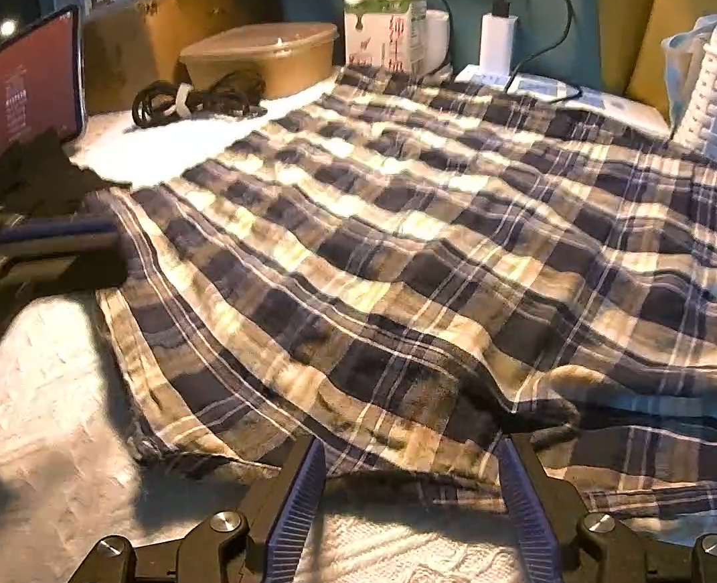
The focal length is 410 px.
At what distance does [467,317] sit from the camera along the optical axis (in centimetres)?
14.3

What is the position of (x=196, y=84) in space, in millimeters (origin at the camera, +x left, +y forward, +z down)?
(180, 386, -227)

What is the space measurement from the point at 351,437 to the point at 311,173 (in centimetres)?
15.8

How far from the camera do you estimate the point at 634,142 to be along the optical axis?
0.20 m

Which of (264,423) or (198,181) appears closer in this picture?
(264,423)

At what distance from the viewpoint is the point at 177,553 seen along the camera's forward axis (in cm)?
6.4

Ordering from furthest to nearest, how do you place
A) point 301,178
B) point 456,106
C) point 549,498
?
point 456,106
point 301,178
point 549,498

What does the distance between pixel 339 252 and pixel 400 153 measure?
3.69 inches

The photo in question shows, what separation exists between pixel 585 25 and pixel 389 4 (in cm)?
16.5

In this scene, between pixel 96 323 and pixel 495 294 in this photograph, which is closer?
pixel 495 294

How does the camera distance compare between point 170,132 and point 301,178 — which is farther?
point 170,132

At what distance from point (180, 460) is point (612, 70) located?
41.2 centimetres

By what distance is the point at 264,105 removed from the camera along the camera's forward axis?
0.35 m

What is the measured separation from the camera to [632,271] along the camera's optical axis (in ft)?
0.48

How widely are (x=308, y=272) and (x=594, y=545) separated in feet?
0.47

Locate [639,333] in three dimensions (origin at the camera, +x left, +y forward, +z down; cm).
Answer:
(-10.4, 12.8, 1.3)

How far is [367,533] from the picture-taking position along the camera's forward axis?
0.10 meters

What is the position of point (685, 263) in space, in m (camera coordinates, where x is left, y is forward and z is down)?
(-0.141, 0.139, -0.017)

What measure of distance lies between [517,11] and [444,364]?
1.071 ft

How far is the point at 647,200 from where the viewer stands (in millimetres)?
174

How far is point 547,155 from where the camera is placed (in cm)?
21.6

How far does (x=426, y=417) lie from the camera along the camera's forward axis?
126 millimetres

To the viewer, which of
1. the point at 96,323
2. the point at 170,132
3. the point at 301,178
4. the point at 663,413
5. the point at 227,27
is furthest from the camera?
the point at 227,27
